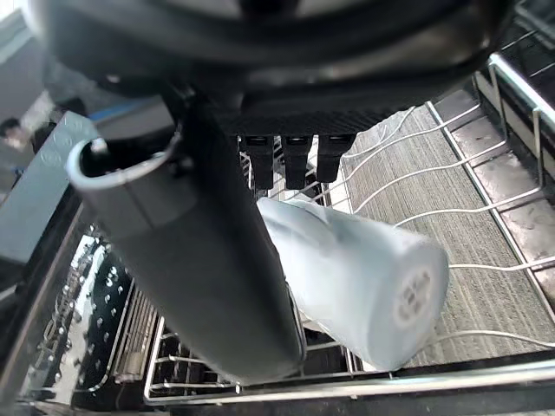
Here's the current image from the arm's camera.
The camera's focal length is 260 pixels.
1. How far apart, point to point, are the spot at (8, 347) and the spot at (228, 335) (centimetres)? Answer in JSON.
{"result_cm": 21.4}
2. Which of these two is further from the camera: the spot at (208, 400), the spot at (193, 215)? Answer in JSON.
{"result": "spot at (208, 400)"}
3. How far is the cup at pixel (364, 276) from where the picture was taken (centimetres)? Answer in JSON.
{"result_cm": 10.5}
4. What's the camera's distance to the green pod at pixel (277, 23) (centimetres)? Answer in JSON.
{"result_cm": null}
